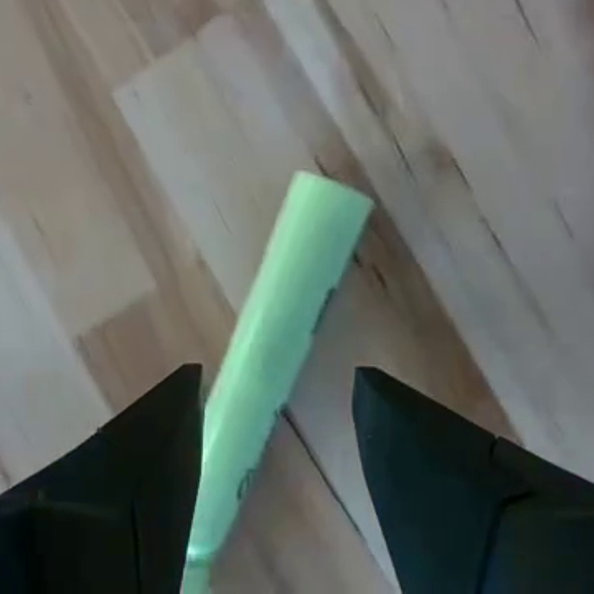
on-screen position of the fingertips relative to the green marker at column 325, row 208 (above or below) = below
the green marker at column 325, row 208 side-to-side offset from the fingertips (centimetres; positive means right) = 0.8
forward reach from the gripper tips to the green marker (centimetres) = 1.4
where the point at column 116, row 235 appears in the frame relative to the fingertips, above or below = above
